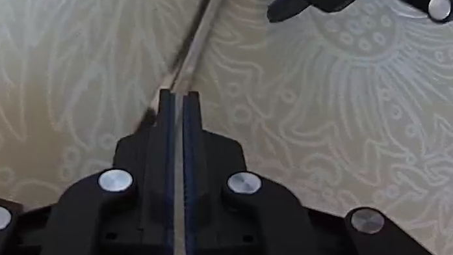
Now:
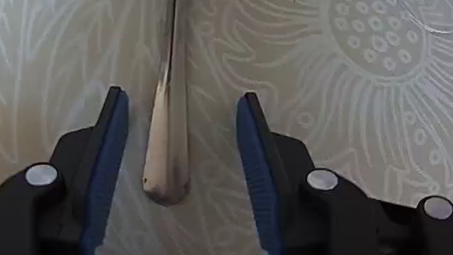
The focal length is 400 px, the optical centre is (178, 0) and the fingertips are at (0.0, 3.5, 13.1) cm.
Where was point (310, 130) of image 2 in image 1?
[293, 105]
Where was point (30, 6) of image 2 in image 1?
out of view
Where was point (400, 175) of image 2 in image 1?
[378, 147]
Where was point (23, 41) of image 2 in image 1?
[28, 30]
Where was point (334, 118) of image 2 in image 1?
[314, 94]
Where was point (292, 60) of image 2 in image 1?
[274, 42]
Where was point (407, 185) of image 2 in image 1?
[385, 156]
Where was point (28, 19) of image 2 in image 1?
[32, 9]
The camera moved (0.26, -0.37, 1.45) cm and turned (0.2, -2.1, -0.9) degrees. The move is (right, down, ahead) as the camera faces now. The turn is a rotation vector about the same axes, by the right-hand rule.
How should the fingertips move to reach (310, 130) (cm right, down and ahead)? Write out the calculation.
Match in image 1: (293, 105)
Lens distortion: too large to triangulate
Depth ≈ 12.5 cm
Right of the camera ≈ 4.5 cm
Down from the camera ≈ 4.4 cm
From the fingertips = (right, down, depth) − fingertips = (4.5, 4.4, 12.5) − (0.0, 3.5, 13.1) = (4.5, 0.9, -0.6) cm
Would the fingertips close on that exact spot? maybe
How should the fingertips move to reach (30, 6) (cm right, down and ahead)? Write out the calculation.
Match in image 1: out of view, so can't triangulate
Depth ≈ 14.8 cm
Right of the camera ≈ -5.8 cm
Down from the camera ≈ 0.2 cm
From the fingertips = (right, down, depth) − fingertips = (-5.8, 0.2, 14.8) − (0.0, 3.5, 13.1) = (-5.8, -3.3, 1.7) cm
Would the fingertips close on that exact spot? no
